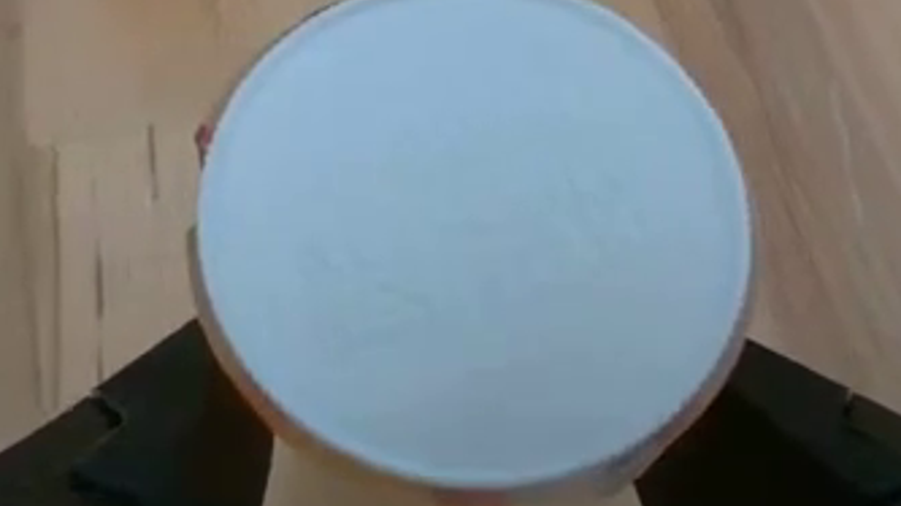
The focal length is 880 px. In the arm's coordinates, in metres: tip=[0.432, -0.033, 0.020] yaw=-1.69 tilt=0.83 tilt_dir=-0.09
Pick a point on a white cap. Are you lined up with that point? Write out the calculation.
White cap: at (474, 204)
Spot straight below the gripper: (455, 317)
Gap right in the image ≈ -0.002 m
Gap up in the image ≈ -0.004 m
Image right, in the arm's axes = (cos(yaw), sin(yaw)) = (cos(-1.69), sin(-1.69)) = (-0.119, -0.993)
Image up, in the arm's axes = (-sin(yaw), cos(yaw)) = (0.993, -0.119)
Move = gap right × image right + gap up × image up = -0.002 × (-0.119, -0.993) + (-0.004) × (0.993, -0.119) = (-0.004, 0.002) m
Goal = tip + move = (0.432, -0.033) + (-0.004, 0.002) = (0.428, -0.031) m
Length of the move = √((-0.004)² + 0.002²) = 0.004 m
Lined up (within 0.02 m)? 0.004 < 0.02, so yes
